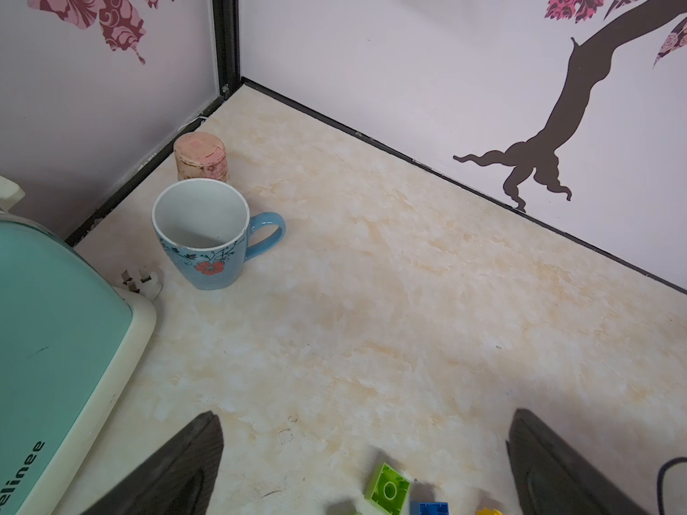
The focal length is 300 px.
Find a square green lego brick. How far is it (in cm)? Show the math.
Location: (389, 487)
Edges: (372, 479), (405, 501)
Apparent size = √((405 - 372)² + (501 - 479)²) = 40 px
Real size ≈ 3.7 cm
Depth = focal length × real size / apparent size = 300 × 3.7 / 40 = 27.8 cm
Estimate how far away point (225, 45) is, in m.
0.53
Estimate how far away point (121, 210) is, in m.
0.37
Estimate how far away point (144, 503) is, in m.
0.06
